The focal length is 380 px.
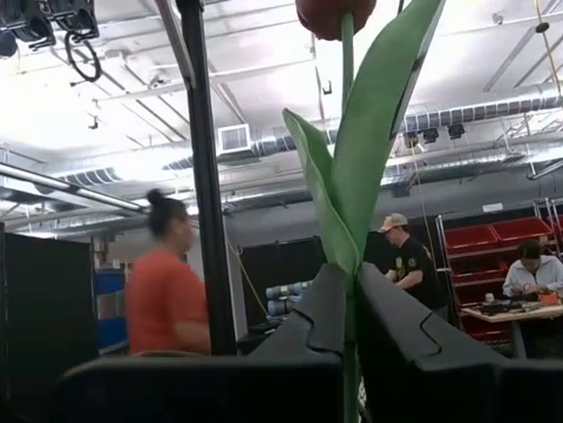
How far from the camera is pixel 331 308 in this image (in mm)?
75

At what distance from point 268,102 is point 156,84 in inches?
38.90

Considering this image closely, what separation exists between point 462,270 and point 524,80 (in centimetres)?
211.9

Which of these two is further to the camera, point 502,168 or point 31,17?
point 502,168

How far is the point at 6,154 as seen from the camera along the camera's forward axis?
4.052 meters

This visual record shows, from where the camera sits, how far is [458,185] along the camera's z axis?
4.597m

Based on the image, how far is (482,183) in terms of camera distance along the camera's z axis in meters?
4.491

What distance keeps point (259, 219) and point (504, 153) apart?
317.2 centimetres

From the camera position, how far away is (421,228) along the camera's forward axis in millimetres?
4305

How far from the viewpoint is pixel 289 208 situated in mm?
4889

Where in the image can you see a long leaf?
(365, 131)

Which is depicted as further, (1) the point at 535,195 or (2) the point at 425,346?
(1) the point at 535,195

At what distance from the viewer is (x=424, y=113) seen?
3999mm

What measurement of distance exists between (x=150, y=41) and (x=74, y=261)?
1.668m

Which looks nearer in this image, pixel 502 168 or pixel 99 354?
pixel 99 354

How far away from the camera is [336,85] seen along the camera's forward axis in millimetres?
3483

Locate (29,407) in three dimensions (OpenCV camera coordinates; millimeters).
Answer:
(-1406, 1097, 2239)

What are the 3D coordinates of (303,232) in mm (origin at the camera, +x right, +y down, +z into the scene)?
(286, 260, 4811)
